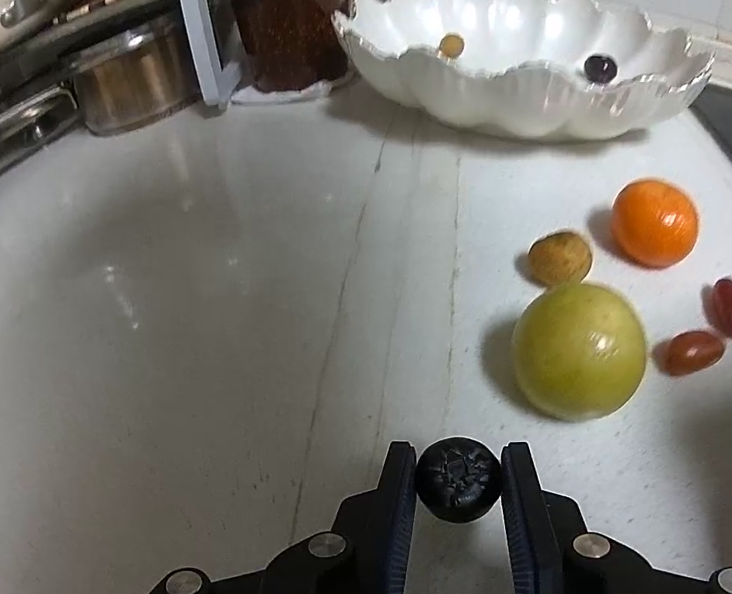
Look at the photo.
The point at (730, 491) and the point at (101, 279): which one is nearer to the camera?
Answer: The point at (730, 491).
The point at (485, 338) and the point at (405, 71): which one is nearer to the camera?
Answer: The point at (485, 338).
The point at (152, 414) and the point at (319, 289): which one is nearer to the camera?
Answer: The point at (152, 414).
